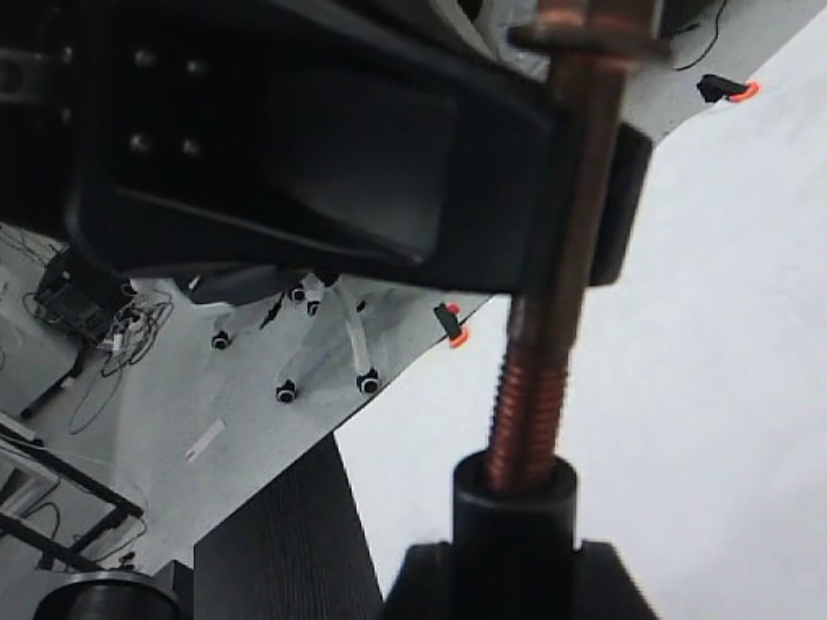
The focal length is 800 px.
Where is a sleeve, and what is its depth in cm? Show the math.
Position in the image: (511, 573)
Endpoints: (453, 578), (573, 584)
Apparent span = √((573 − 453)² + (584 − 578)²) = 120 px
Actual span ≈ 1.6 cm
Distance = focal length × actual span / apparent span = 800 × 1.6 / 120 = 10.7 cm
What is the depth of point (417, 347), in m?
2.062
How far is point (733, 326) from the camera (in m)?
0.476
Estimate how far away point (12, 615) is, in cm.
40.6
